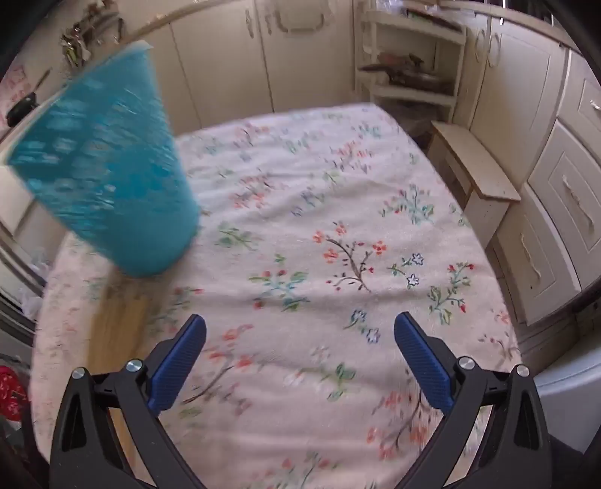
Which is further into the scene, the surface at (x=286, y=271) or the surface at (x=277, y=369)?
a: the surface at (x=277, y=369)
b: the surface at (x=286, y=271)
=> b
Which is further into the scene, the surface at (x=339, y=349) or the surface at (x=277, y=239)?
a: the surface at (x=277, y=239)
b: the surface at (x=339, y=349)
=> a
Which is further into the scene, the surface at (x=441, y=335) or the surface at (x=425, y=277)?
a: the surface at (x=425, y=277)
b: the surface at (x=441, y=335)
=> a
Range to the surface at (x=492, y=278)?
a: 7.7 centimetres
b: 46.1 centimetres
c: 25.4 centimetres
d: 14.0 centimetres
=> d
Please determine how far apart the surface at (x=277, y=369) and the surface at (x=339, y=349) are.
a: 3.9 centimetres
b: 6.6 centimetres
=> a
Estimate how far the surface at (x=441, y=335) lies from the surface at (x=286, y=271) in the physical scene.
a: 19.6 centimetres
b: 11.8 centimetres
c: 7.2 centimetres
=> b
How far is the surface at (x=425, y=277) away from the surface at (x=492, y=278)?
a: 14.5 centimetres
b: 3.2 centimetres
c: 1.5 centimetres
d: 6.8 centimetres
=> d
